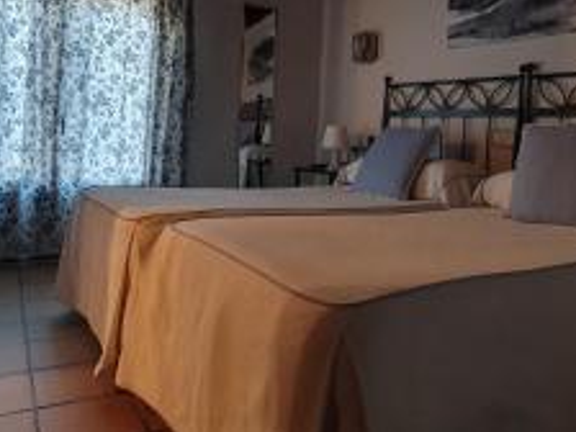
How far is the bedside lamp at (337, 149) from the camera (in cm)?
389.3
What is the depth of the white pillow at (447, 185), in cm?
280.9
